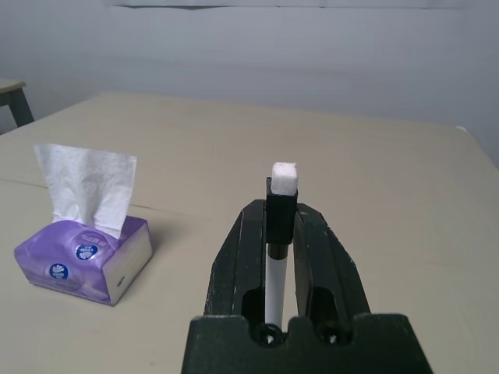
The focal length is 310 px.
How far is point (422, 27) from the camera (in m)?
1.088
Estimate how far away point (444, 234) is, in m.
0.481
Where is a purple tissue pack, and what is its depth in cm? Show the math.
Location: (70, 257)
Opposite edges: (81, 224), (86, 298)
Apparent size = sqrt((86 - 81)^2 + (298 - 224)^2) = 74 px
Real size: about 8.8 cm
Distance = focal length * real size / apparent size = 310 * 8.8 / 74 = 36.9 cm
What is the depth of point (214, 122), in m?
0.894
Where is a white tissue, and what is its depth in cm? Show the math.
Location: (89, 181)
Opposite edges: (47, 183), (130, 198)
Apparent size = sqrt((130 - 47)^2 + (198 - 183)^2) = 84 px
Real size: about 10.3 cm
Distance = focal length * real size / apparent size = 310 * 10.3 / 84 = 38.0 cm
